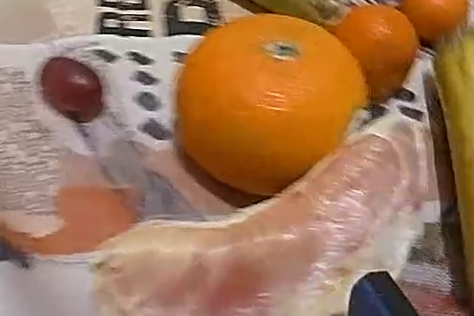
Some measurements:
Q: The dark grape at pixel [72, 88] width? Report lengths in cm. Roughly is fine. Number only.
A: 3
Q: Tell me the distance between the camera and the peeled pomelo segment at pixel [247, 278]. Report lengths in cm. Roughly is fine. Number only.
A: 13
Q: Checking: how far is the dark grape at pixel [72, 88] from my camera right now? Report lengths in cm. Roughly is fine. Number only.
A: 19
